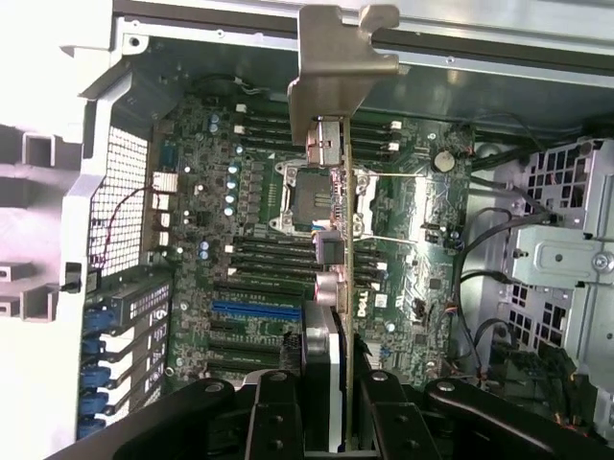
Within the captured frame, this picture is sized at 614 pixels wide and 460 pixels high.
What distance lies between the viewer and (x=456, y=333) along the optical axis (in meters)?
0.389

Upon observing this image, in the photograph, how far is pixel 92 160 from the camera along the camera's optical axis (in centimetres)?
23.9

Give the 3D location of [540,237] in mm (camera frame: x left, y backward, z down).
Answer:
(-185, -295, 2)

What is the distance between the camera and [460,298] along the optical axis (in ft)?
1.231

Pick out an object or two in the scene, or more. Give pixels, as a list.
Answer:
- gpu [338, 240]

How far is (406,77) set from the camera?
0.264 m

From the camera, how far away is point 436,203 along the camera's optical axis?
37.4cm

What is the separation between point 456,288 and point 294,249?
16.7 centimetres

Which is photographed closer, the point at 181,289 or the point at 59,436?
the point at 59,436

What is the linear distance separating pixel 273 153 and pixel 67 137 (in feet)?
0.590

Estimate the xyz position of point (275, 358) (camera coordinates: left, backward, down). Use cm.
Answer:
(3.1, -38.3, 12.7)

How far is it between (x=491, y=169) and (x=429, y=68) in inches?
7.94

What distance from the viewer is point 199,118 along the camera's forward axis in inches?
14.56

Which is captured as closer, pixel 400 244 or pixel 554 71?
pixel 554 71

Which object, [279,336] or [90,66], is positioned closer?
[90,66]

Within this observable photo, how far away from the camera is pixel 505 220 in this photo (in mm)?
382

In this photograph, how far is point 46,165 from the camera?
0.361 metres

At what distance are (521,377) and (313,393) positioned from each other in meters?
0.272
